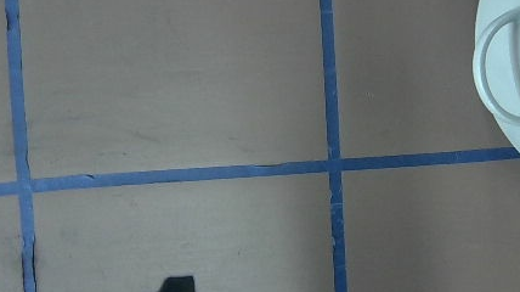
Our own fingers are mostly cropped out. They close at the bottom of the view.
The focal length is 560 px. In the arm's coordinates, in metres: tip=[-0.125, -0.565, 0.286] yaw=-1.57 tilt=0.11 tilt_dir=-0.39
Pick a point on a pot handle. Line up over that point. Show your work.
Pot handle: pixel (519, 16)
Spot straight below the gripper: (319, 157)
Offset right in the image ≈ 0.113 m
Offset up in the image ≈ 0.097 m
Image right, in the arm's axes = (cos(yaw), sin(yaw)) = (cos(-1.57), sin(-1.57)) = (0.001, -1.000)
Image up, in the arm's axes = (-sin(yaw), cos(yaw)) = (1.000, 0.001)
Move = offset right × image right + offset up × image up = 0.113 × (0.001, -1.000) + 0.097 × (1.000, 0.001) = (0.097, -0.113) m
New position = tip + move = (-0.125, -0.565) + (0.097, -0.113) = (-0.028, -0.678) m
Distance to move = √(0.097² + (-0.113)²) = 0.149 m
Lined up before moving (within 0.02 m)? 0.149 ≥ 0.02, so no
